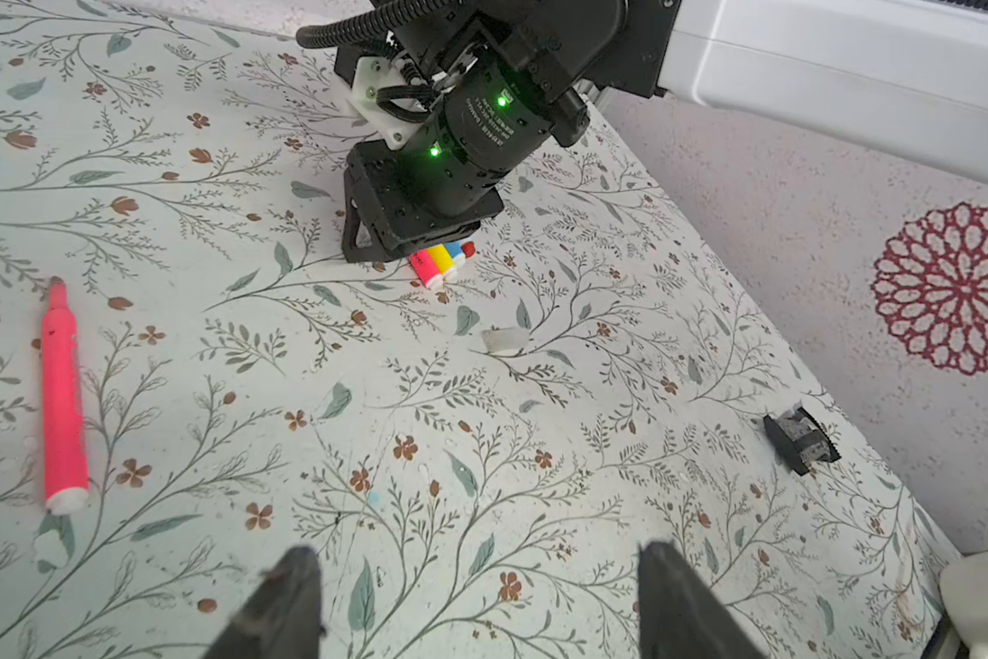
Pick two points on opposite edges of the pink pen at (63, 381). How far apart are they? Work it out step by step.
Actual size ≈ 12.0 cm
Edge pixels: (61, 279), (67, 514)
Size in pixels = √((67 - 61)² + (514 - 279)²) = 235 px
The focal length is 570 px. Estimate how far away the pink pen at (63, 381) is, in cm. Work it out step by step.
Depth = focal length × actual size / size in pixels = 570 × 12.0 / 235 = 29.1 cm
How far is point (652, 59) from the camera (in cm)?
25.7
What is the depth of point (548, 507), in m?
0.382
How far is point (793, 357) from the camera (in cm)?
67.6
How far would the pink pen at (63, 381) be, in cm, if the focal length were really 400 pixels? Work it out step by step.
Depth = focal length × actual size / size in pixels = 400 × 12.0 / 235 = 20.4 cm
